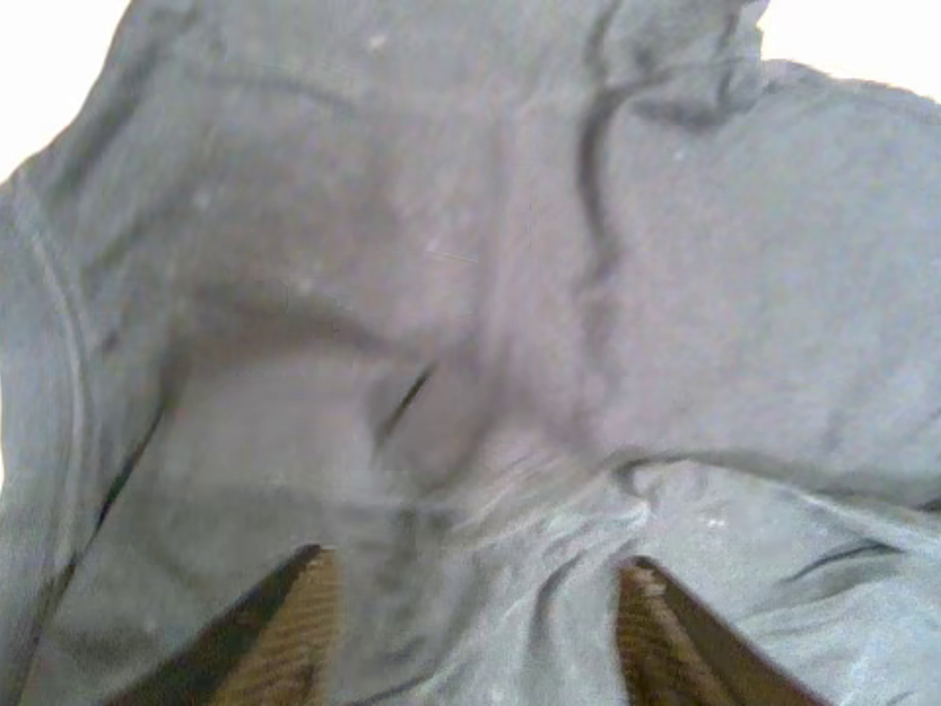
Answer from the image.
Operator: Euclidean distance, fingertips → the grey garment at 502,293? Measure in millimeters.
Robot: 124
